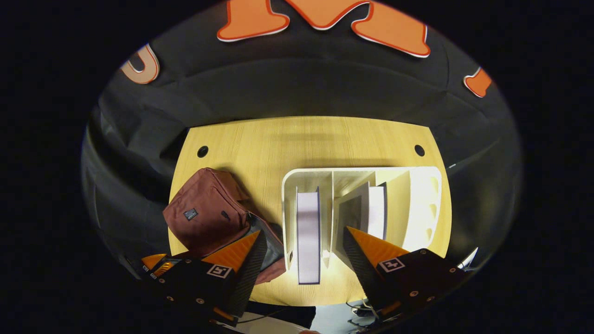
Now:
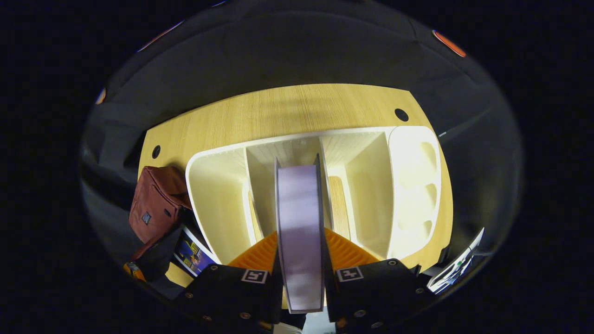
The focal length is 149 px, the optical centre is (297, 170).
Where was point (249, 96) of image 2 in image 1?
[302, 121]
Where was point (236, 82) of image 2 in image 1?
[295, 108]
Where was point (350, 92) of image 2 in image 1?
[382, 128]
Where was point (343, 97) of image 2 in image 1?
[377, 133]
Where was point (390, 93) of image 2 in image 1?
[413, 129]
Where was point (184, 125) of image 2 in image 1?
[235, 133]
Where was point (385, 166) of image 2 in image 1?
[402, 192]
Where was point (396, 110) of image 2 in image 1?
[416, 146]
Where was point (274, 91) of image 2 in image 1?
[324, 120]
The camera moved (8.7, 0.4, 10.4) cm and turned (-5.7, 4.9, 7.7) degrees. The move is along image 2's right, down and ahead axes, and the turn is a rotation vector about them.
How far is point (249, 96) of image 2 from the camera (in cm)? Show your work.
In image 1: (302, 121)
Lens distortion: too large to triangulate
Estimated depth ≈ 37.2 cm
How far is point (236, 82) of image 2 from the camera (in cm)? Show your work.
In image 1: (295, 108)
Lens distortion: too large to triangulate
Estimated depth ≈ 31.2 cm
